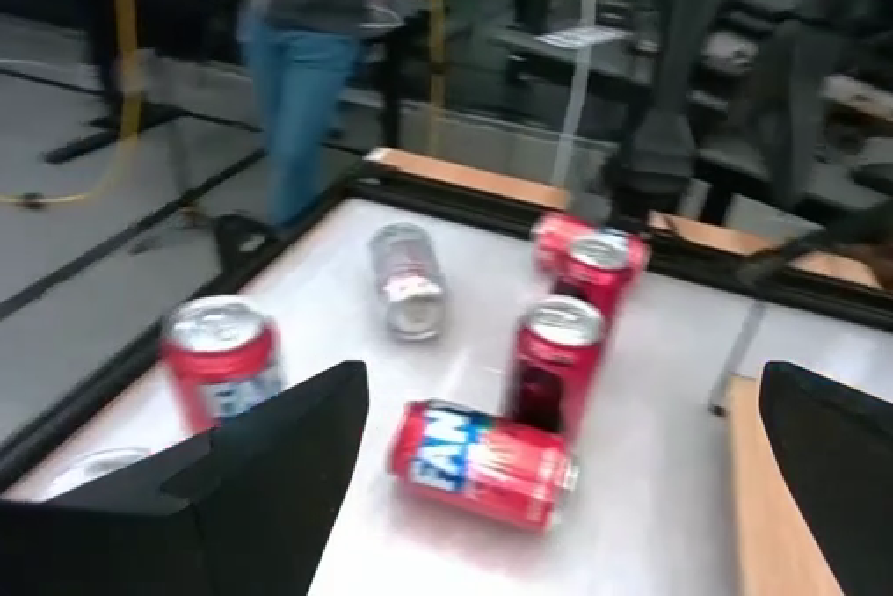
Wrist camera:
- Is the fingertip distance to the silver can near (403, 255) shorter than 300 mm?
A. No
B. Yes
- A
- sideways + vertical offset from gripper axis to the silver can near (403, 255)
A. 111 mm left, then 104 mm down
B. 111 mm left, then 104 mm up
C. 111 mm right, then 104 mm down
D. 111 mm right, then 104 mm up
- A
